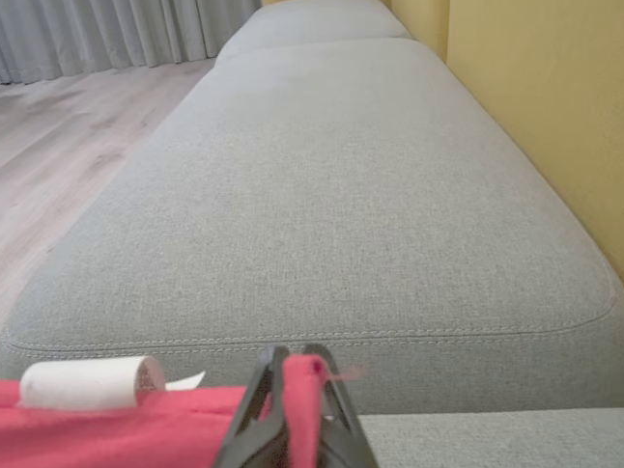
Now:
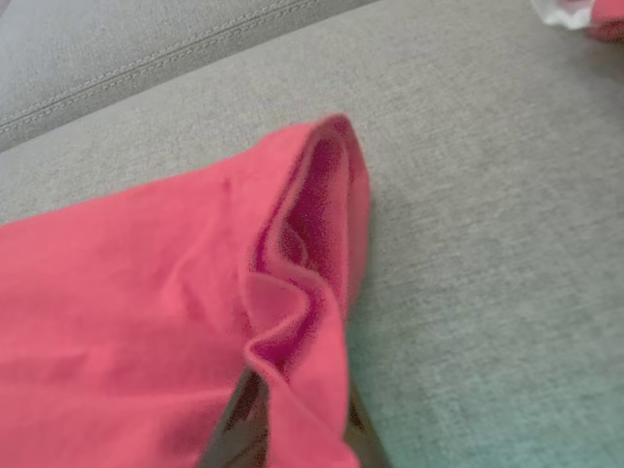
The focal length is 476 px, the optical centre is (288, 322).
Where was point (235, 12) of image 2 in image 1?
[307, 327]
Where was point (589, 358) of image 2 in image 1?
out of view
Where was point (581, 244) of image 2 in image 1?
out of view
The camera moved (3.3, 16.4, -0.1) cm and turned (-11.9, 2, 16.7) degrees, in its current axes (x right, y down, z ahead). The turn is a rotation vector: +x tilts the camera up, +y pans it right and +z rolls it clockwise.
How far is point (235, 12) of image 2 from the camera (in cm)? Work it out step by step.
In image 1: (307, 327)
Lens distortion: small
Corrected for the turn = (307, 327) rotated by (11.9, -2, -16.7) degrees = (277, 225)
Disparity in y = 225 - 12 = 213 px
Pixels from centre = 225 - 322 = -97 px
Depth = (focal length × move down - pixels from centre × move ahead) / disparity = (476 × 16.4 - (-97) × (-0.1)) / 213 = (7806.4 - 9.7) / 213 = 7796.7 / 213 = 36.6 cm
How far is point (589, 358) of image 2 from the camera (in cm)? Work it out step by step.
In image 1: out of view, so can't triangulate
Estimated depth ≈ 8.8 cm
